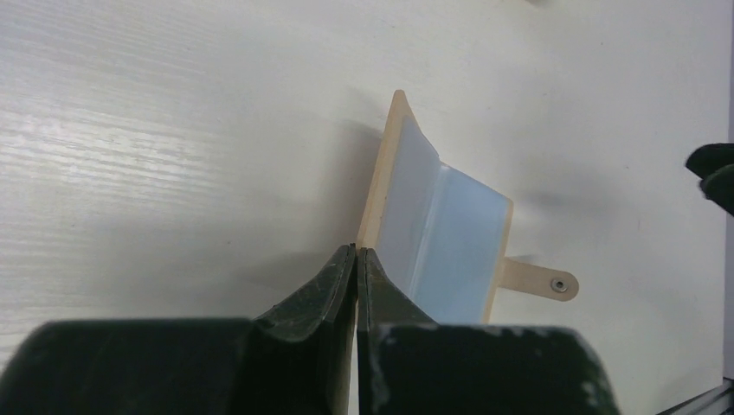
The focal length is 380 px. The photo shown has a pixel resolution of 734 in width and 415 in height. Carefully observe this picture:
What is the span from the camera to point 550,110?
1.018 feet

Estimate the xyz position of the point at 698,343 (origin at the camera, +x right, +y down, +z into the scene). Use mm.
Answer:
(442, 179, 504)

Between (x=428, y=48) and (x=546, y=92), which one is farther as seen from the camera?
(x=546, y=92)

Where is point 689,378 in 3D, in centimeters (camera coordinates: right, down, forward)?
(41.6, 21.8, 48.7)

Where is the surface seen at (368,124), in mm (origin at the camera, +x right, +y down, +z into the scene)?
(-2, -49, 210)

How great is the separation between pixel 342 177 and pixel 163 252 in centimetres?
9.1

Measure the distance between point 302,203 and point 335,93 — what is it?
0.061m

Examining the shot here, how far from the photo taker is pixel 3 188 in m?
0.127

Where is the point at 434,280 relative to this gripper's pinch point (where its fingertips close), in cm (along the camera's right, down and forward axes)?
(4.3, 2.6, 8.1)

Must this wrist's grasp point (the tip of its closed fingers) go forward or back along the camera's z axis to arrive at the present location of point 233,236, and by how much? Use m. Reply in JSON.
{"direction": "forward", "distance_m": 0.020}

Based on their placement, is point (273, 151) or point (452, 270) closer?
point (273, 151)

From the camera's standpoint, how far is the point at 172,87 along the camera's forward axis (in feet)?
0.512

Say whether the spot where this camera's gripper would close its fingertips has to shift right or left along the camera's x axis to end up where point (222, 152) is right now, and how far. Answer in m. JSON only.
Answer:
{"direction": "left", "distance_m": 0.062}

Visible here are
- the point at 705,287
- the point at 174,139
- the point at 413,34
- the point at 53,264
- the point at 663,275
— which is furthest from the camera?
the point at 705,287

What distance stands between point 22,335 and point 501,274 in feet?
0.841

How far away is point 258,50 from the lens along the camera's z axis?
17.6cm

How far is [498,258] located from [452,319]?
5.7 centimetres

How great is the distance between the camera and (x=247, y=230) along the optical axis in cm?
17.3

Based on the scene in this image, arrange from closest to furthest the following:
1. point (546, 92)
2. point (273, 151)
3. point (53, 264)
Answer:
point (53, 264), point (273, 151), point (546, 92)

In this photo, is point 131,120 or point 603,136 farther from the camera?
point 603,136

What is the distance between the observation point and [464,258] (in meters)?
0.244

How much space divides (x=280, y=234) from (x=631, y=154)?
1.277 ft

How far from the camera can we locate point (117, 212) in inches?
5.73

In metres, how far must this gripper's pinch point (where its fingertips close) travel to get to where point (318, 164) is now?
0.064

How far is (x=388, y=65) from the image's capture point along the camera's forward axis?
0.714 ft

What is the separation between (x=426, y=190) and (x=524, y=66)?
153 mm

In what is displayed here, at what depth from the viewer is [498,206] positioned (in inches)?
10.39
